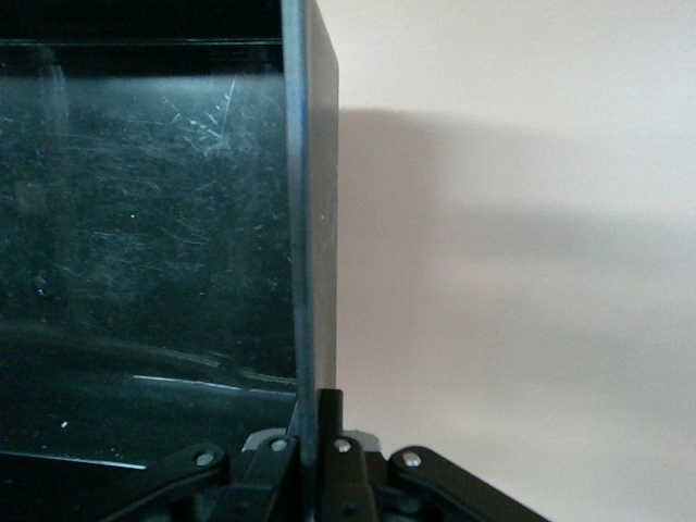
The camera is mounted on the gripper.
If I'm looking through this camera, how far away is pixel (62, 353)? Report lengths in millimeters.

236

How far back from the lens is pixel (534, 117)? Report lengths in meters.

0.263

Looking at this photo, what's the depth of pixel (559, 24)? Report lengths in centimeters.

24.7

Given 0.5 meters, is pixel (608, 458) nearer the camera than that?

yes

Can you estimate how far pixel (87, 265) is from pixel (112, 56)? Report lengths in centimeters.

10.5

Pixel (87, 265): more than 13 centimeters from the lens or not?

yes

